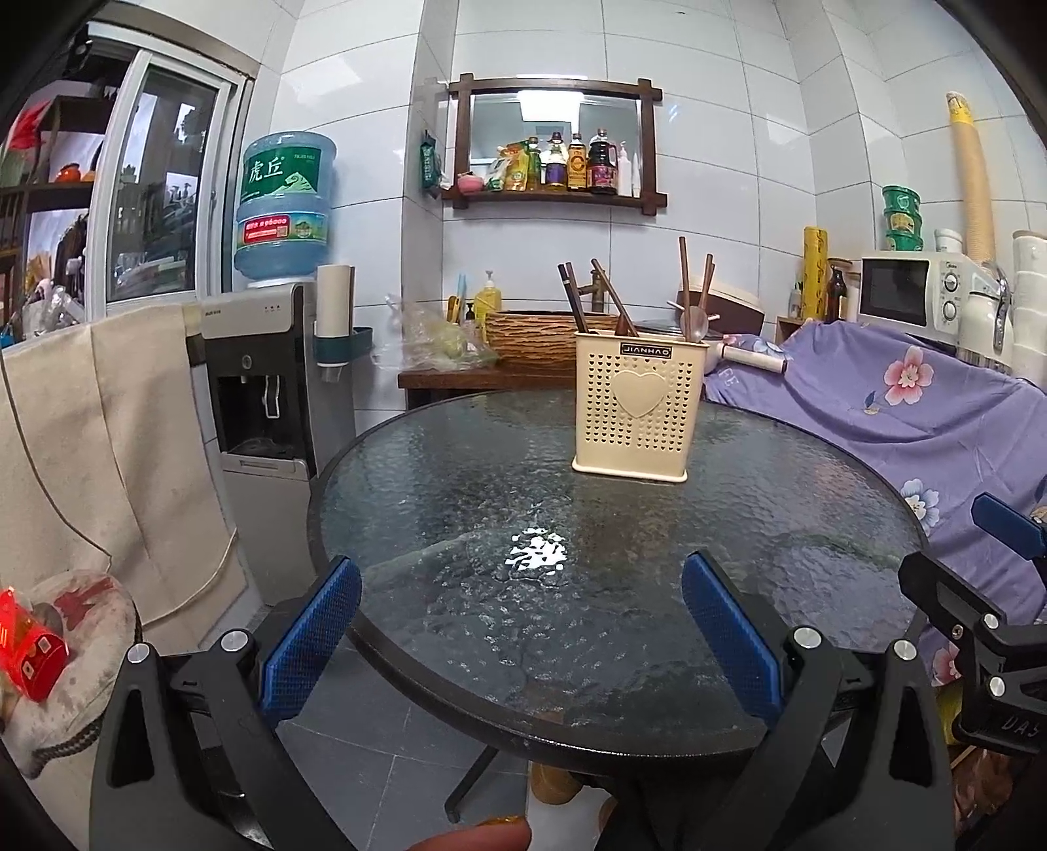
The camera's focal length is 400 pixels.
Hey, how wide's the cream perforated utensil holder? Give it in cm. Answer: 13.0
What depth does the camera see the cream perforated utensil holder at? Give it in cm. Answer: 40.2
